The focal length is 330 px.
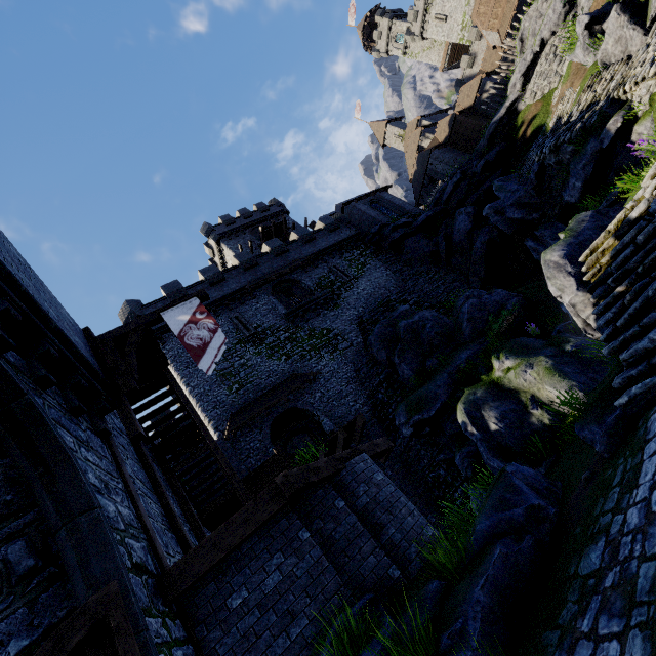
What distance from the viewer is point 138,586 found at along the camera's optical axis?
4.53 metres

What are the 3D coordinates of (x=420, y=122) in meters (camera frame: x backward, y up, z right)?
(-45.53, 28.53, 12.88)

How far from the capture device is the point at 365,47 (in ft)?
221

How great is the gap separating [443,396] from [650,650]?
11597 mm

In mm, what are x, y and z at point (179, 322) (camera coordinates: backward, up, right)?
(-9188, 158, -4149)

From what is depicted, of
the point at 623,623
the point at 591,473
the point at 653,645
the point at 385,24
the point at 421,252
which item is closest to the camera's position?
the point at 653,645

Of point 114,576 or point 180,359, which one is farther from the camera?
point 180,359

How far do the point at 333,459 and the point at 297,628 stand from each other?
3.00 metres

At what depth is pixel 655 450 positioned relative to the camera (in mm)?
3785

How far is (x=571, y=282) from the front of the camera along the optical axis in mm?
7289

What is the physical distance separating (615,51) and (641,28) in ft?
4.82

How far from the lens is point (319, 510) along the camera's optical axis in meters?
6.67

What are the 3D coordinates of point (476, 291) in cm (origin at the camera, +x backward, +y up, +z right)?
(-1998, 222, 902)

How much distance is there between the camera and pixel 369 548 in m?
6.27

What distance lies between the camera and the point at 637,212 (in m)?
6.07

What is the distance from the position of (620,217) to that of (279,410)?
54.0 feet

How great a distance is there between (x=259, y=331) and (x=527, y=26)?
30.1 meters

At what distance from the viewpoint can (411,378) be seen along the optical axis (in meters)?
17.5

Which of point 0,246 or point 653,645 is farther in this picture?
point 0,246

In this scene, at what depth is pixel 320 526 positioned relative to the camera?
21.3ft

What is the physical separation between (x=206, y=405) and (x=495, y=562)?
17202 millimetres

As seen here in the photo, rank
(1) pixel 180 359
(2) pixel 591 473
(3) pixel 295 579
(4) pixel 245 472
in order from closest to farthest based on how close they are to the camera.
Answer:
1. (2) pixel 591 473
2. (3) pixel 295 579
3. (4) pixel 245 472
4. (1) pixel 180 359

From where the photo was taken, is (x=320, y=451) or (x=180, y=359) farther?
(x=180, y=359)
